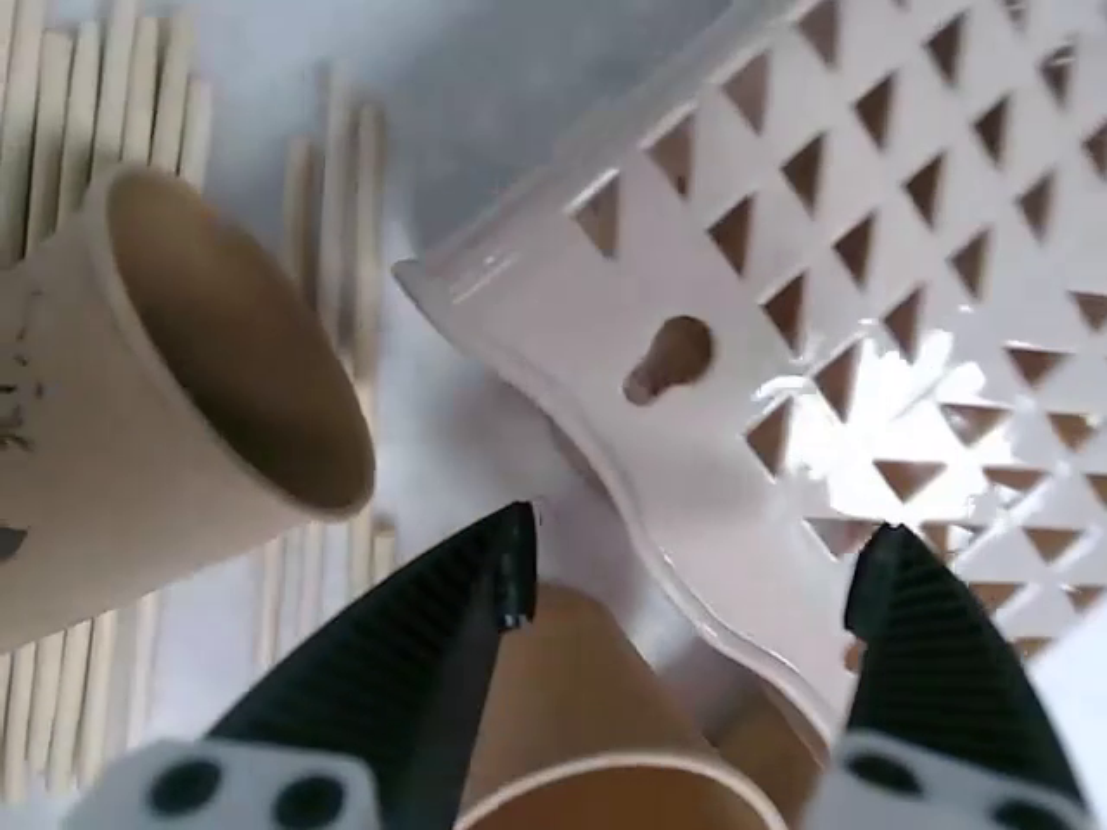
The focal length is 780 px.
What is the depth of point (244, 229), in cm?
18.6
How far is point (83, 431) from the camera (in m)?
0.125
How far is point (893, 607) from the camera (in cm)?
10.4
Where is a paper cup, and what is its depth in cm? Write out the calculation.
Position in the image: (182, 422)
Endpoints: (62, 228), (196, 568)
Apparent span = √((196 - 62)² + (568 - 228)²) = 365 px
Actual span ≈ 6.3 cm
Distance = focal length × actual span / apparent span = 780 × 6.3 / 365 = 13.5 cm
